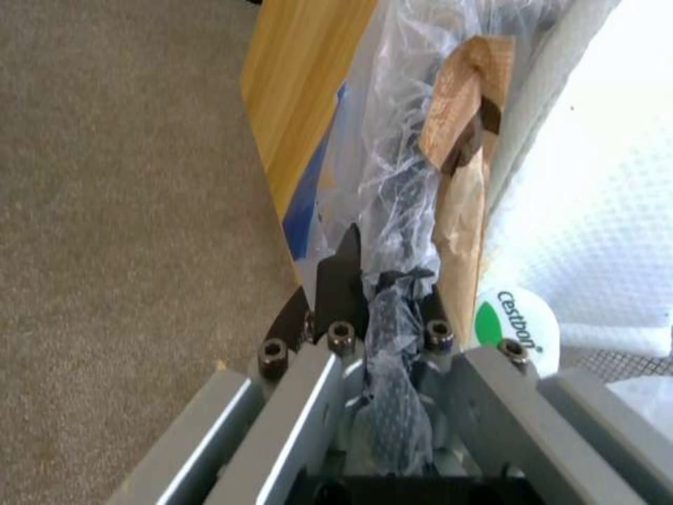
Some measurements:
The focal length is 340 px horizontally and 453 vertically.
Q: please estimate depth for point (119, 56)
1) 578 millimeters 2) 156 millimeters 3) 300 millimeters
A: 1
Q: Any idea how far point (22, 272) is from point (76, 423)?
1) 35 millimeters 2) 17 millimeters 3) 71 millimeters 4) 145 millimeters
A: 4
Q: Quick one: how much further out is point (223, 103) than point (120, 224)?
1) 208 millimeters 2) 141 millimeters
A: 1
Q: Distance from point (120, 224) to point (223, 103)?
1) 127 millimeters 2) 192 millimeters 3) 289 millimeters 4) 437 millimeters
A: 3
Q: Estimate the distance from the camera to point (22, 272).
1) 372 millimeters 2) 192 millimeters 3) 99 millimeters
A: 1
